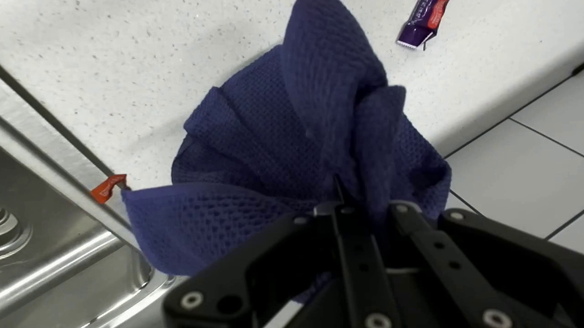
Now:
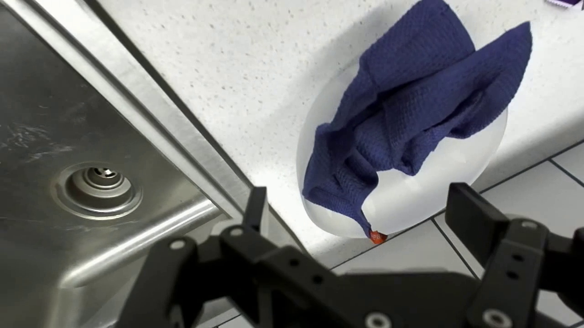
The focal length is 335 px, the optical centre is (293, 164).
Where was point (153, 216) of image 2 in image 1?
[46, 253]
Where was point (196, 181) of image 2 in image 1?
[89, 210]
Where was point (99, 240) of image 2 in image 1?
out of view
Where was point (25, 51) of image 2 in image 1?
out of view
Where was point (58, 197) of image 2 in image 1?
out of view
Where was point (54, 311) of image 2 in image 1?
out of view
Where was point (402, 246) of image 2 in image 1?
hidden
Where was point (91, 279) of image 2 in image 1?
out of view
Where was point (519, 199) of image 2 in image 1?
hidden
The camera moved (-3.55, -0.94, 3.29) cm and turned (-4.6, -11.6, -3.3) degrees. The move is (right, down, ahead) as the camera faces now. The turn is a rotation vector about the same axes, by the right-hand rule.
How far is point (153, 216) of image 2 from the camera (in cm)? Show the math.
Match in image 1: (46, 253)
Lens distortion: small
Corrected for the turn = (46, 253) rotated by (4.6, 11.6, 3.3) degrees = (138, 206)
Disparity in x = 138 − 153 = -15 px
Pixels from centre = 138 − 293 = -155 px
Depth = (focal length × move right − pixels from centre × move ahead) / disparity = (335 × (-3.55) − (-155) × 3.29) / (-15) = (-1189.25 − (-509.95)) / (-15) = -679.3 / (-15) = 45.3 cm
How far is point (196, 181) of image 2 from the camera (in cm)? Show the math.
Match in image 1: (89, 210)
Lens distortion: small
Corrected for the turn = (89, 210) rotated by (4.6, 11.6, 3.3) degrees = (172, 171)
Disparity in x = 172 − 196 = -24 px
Pixels from centre = 172 − 293 = -121 px
Depth = (focal length × move right − pixels from centre × move ahead) / disparity = (335 × (-3.55) − (-121) × 3.29) / (-24) = (-1189.25 − (-398.09)) / (-24) = -791.16 / (-24) = 33.0 cm
